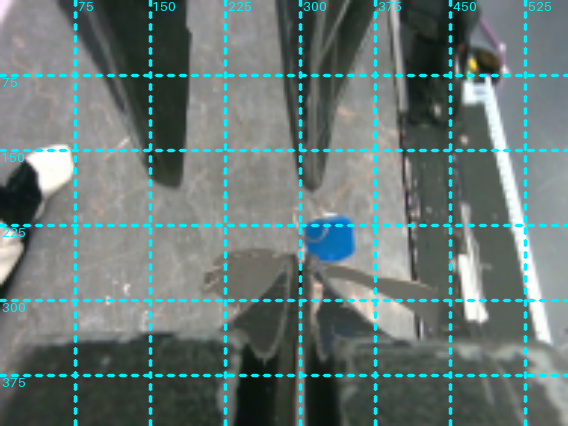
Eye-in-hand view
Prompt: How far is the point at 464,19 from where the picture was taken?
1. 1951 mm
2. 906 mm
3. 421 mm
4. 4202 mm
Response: 3

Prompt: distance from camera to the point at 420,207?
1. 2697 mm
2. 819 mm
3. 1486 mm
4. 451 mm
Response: 4

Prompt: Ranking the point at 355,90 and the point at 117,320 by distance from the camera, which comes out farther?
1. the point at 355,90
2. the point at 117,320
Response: 1

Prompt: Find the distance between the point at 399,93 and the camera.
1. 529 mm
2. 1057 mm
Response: 1

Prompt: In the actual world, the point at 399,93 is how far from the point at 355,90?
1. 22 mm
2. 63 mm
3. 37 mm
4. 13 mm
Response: 2

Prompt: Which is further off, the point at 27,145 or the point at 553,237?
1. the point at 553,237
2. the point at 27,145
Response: 2

